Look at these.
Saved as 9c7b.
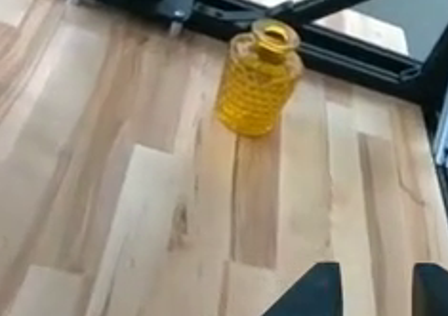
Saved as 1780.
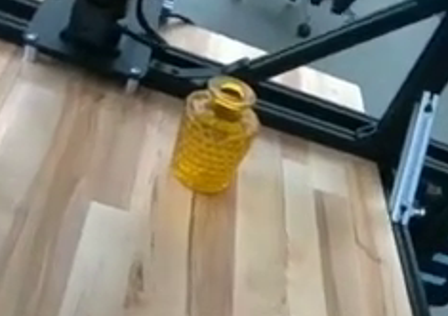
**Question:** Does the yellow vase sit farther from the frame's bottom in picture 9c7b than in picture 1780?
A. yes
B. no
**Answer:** A. yes

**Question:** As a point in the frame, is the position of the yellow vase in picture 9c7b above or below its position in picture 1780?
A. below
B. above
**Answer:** B. above

